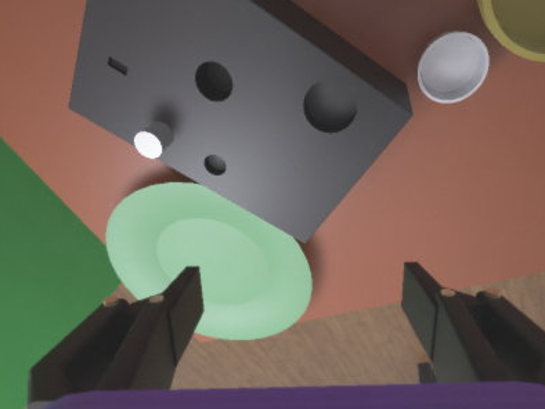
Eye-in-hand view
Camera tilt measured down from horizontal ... 54°
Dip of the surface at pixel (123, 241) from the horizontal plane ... 13°
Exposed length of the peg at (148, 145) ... 0.015 metres
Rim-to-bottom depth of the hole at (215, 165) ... 0.007 metres
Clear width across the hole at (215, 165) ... 0.013 metres
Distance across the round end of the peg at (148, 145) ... 0.015 metres
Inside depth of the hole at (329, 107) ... 0.010 metres
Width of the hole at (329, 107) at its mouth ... 0.027 metres
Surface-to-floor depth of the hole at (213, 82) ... 0.017 metres
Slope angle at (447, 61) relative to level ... 0°
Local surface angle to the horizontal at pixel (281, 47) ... 0°
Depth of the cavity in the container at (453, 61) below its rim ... 0.012 metres
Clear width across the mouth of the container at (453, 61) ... 0.033 metres
